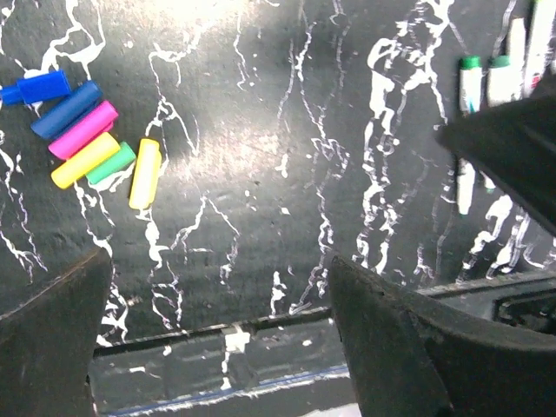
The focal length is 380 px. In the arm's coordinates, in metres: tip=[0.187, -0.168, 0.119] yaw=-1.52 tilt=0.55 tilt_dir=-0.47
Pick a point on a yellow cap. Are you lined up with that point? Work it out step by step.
Yellow cap: at (148, 152)
Spot straight below the gripper: (173, 178)
Gap right in the image ≈ -0.015 m
Gap up in the image ≈ 0.020 m
Image right, in the arm's axes = (cos(yaw), sin(yaw)) = (cos(-1.52), sin(-1.52)) = (0.051, -0.999)
Image up, in the arm's axes = (-sin(yaw), cos(yaw)) = (0.999, 0.051)
Move = gap right * image right + gap up * image up = -0.015 * (0.051, -0.999) + 0.020 * (0.999, 0.051) = (0.019, 0.016) m
Target = tip + move = (0.187, -0.168) + (0.019, 0.016) = (0.206, -0.152) m
Distance to move = sqrt(0.019^2 + 0.016^2) = 0.025 m
Lined up (within 0.02 m)? 0.025 >= 0.02, so no
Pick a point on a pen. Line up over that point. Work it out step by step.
Pen: at (542, 22)
Spot straight below the gripper: (173, 178)
Gap right in the image ≈ 0.269 m
Gap up in the image ≈ 0.094 m
Image right, in the arm's axes = (cos(yaw), sin(yaw)) = (cos(-1.52), sin(-1.52)) = (0.051, -0.999)
Image up, in the arm's axes = (-sin(yaw), cos(yaw)) = (0.999, 0.051)
Move = gap right * image right + gap up * image up = 0.269 * (0.051, -0.999) + 0.094 * (0.999, 0.051) = (0.108, -0.264) m
Target = tip + move = (0.187, -0.168) + (0.108, -0.264) = (0.295, -0.432) m
Distance to move = sqrt(0.108^2 + (-0.264)^2) = 0.285 m
Lined up before moving (within 0.02 m)? 0.285 >= 0.02, so no
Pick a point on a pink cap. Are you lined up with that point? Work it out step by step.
Pink cap: at (97, 122)
Spot straight below the gripper: (173, 178)
Gap right in the image ≈ -0.042 m
Gap up in the image ≈ 0.040 m
Image right, in the arm's axes = (cos(yaw), sin(yaw)) = (cos(-1.52), sin(-1.52)) = (0.051, -0.999)
Image up, in the arm's axes = (-sin(yaw), cos(yaw)) = (0.999, 0.051)
Move = gap right * image right + gap up * image up = -0.042 * (0.051, -0.999) + 0.040 * (0.999, 0.051) = (0.038, 0.044) m
Target = tip + move = (0.187, -0.168) + (0.038, 0.044) = (0.225, -0.124) m
Distance to move = sqrt(0.038^2 + 0.044^2) = 0.058 m
Lined up (within 0.02 m)? 0.058 >= 0.02, so no
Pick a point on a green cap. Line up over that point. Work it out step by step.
Green cap: at (471, 61)
Spot straight below the gripper: (173, 178)
Gap right in the image ≈ 0.214 m
Gap up in the image ≈ 0.069 m
Image right, in the arm's axes = (cos(yaw), sin(yaw)) = (cos(-1.52), sin(-1.52)) = (0.051, -0.999)
Image up, in the arm's axes = (-sin(yaw), cos(yaw)) = (0.999, 0.051)
Move = gap right * image right + gap up * image up = 0.214 * (0.051, -0.999) + 0.069 * (0.999, 0.051) = (0.080, -0.210) m
Target = tip + move = (0.187, -0.168) + (0.080, -0.210) = (0.267, -0.378) m
Distance to move = sqrt(0.080^2 + (-0.210)^2) = 0.225 m
Lined up before moving (within 0.02 m)? 0.225 >= 0.02, so no
